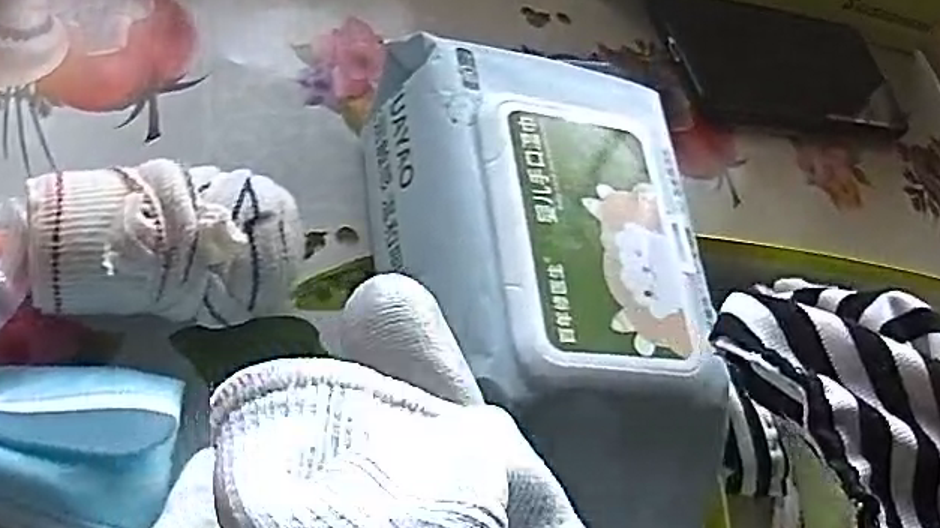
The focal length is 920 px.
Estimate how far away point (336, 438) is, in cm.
12.3
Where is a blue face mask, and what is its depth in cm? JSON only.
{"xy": [42, 446], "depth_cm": 23.0}
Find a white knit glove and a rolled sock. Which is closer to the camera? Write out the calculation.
White knit glove: at (374, 488), depth ≈ 11.6 cm
Rolled sock: at (167, 245), depth ≈ 24.5 cm
Compare the depths: 11.6 < 24.5
Closer: white knit glove
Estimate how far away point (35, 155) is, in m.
0.28
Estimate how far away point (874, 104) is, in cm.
44.3
